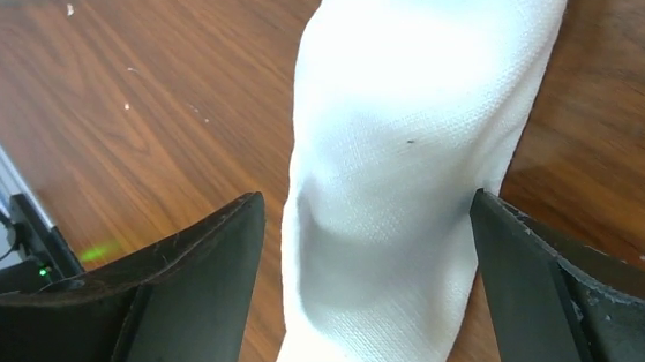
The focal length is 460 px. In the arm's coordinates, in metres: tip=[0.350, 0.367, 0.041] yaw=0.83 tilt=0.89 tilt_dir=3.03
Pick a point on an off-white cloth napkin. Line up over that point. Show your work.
Off-white cloth napkin: pixel (427, 42)
Spot straight below the gripper: (367, 201)
Gap right in the image ≈ 0.028 m
Gap up in the image ≈ 0.050 m
Image right, in the arm's axes = (cos(yaw), sin(yaw)) = (cos(0.83), sin(0.83)) = (0.675, 0.738)
Image up, in the arm's axes = (-sin(yaw), cos(yaw)) = (-0.738, 0.675)
Move = gap right * image right + gap up * image up = 0.028 * (0.675, 0.738) + 0.050 * (-0.738, 0.675) = (-0.018, 0.054) m
New position = tip + move = (0.350, 0.367) + (-0.018, 0.054) = (0.332, 0.421) m
Distance to move = sqrt((-0.018)^2 + 0.054^2) = 0.057 m
Lined up already (within 0.02 m)? 0.057 >= 0.02, so no
